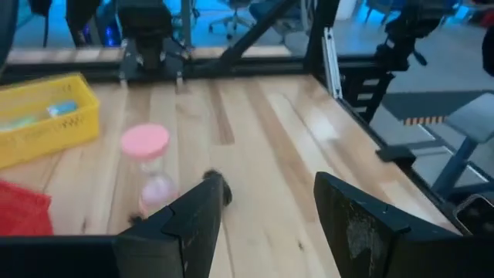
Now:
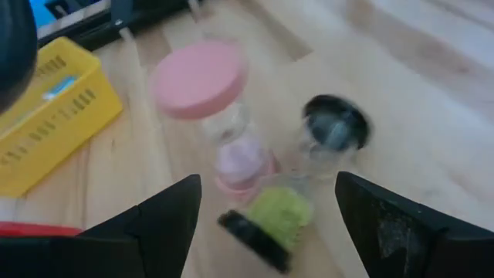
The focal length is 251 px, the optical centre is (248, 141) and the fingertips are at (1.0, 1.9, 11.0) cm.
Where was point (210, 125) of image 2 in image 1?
[144, 167]
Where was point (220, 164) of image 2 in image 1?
[144, 190]
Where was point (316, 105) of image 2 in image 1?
[209, 174]
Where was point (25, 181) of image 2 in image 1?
[6, 160]
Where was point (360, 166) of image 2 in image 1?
[223, 217]
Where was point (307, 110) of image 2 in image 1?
[205, 175]
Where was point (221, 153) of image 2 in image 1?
[147, 184]
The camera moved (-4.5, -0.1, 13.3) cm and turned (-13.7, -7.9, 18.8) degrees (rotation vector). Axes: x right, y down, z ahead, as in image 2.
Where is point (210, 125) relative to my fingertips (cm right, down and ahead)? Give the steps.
In image 1: (144, 167)
Lens distortion: small
With the camera's turn undone = (144, 167) rotated by (13.7, 7.9, -18.8) degrees = (186, 133)
Parallax in x = 186 - 210 = -24 px
Pixels from centre = 186 - 248 = -62 px
Depth = (focal length * move right - pixels from centre * move ahead) / parallax = (251 * (-4.5) - (-62) * 13.3) / (-24) = (-1129.5 - (-824.6)) / (-24) = -304.9 / (-24) = 12.7 cm
Right of the camera = (x - centre x) * depth / focal length = (210 - 248) * 12.7 / 251 = -1.9 cm
Down from the camera = (y - centre y) * depth / focal length = (125 - 141) * 12.7 / 251 = -0.8 cm
Offset = (right, down, depth) - fingertips = (-1.9, -0.8, 12.7) - (1.0, 1.9, 11.0) = (-2.9, -2.7, 1.7) cm
Between the fingers? no
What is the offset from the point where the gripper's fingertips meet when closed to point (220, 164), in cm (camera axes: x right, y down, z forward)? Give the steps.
In image 1: (144, 190)
Lens distortion: small
With the camera's turn undone = (144, 190) rotated by (13.7, 7.9, -18.8) degrees = (195, 153)
Parallax in x = 195 - 220 = -25 px
Pixels from centre = 195 - 248 = -53 px
Depth = (focal length * move right - pixels from centre * move ahead) / parallax = (251 * (-4.5) - (-53) * 13.3) / (-25) = (-1129.5 - (-704.9)) / (-25) = -424.6 / (-25) = 17.0 cm
Right of the camera = (x - centre x) * depth / focal length = (220 - 248) * 17.0 / 251 = -1.9 cm
Down from the camera = (y - centre y) * depth / focal length = (164 - 141) * 17.0 / 251 = 1.6 cm
Offset = (right, down, depth) - fingertips = (-1.9, 1.6, 17.0) - (1.0, 1.9, 11.0) = (-2.9, -0.3, 6.0) cm
Between the fingers? no
